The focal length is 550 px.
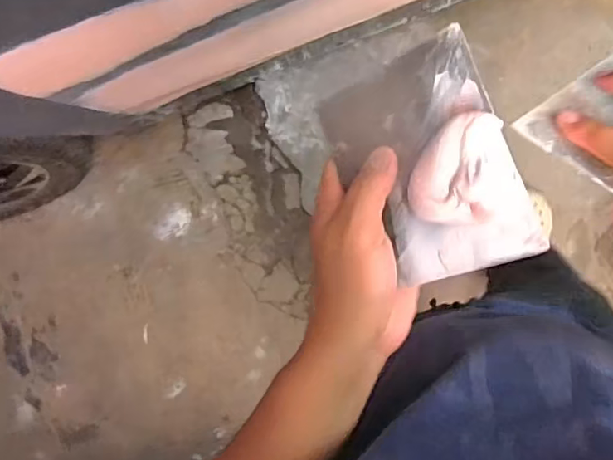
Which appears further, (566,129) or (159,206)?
(159,206)

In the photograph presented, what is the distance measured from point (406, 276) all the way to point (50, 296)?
1.476m

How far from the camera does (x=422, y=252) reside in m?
0.330

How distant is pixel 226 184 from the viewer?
1.515 metres

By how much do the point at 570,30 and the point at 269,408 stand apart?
4.704ft

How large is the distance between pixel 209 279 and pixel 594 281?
99.5cm

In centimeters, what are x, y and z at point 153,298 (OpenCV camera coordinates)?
(-42.3, 18.9, 150.4)

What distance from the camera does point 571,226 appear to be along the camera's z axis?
1.443m

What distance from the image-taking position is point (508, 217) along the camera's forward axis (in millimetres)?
314

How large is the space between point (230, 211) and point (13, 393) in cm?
91.4

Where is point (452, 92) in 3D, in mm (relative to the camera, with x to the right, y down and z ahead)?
(86, -81, 333)

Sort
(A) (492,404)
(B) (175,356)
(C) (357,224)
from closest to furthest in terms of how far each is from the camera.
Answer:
(C) (357,224)
(A) (492,404)
(B) (175,356)

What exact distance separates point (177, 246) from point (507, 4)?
41.87 inches

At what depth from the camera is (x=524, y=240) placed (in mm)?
306

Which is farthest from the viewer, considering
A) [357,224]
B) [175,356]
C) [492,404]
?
[175,356]

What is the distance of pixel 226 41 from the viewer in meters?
0.961

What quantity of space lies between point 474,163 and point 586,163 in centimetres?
10.0

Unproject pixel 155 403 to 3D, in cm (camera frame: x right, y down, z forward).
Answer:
(-42.2, 48.5, 151.8)

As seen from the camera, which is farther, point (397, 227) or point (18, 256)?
point (18, 256)

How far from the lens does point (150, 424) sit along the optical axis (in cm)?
152.5

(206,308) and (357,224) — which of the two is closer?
(357,224)

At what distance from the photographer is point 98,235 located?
1.581 meters

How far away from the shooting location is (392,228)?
33.8 centimetres
